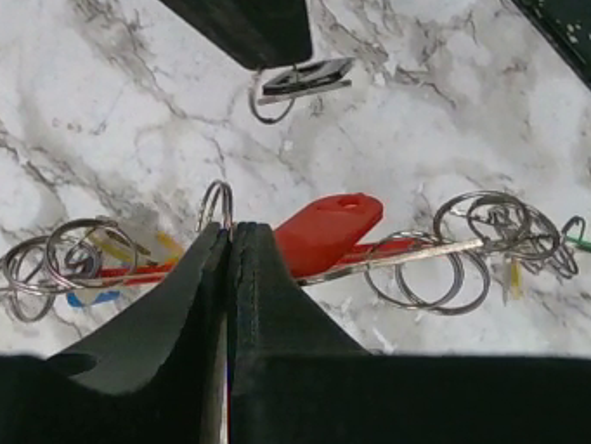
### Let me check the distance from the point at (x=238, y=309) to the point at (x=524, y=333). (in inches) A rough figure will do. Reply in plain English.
distance from the point at (x=238, y=309) to the point at (x=524, y=333) is roughly 13 in

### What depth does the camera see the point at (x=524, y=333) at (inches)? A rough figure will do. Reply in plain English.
The camera sees the point at (x=524, y=333) at a depth of 15 in.

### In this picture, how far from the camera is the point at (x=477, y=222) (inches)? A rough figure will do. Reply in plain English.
The z-distance from the camera to the point at (x=477, y=222) is 15 in.

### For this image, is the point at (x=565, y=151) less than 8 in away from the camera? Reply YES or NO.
NO

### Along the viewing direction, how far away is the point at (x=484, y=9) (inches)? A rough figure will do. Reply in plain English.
The point at (x=484, y=9) is at a depth of 15 in.

